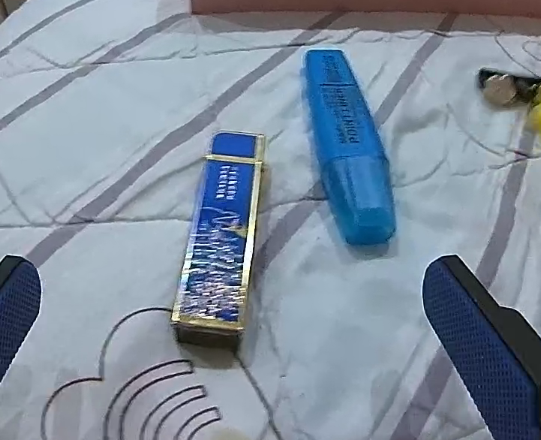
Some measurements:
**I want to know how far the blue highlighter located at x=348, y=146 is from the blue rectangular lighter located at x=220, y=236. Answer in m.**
0.059 meters

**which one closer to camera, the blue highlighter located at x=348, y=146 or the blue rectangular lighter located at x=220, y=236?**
the blue rectangular lighter

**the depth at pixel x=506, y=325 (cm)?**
8.4 centimeters

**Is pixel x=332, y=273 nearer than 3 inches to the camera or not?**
nope

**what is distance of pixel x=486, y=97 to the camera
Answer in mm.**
207 millimeters

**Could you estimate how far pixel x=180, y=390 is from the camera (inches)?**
4.8 inches

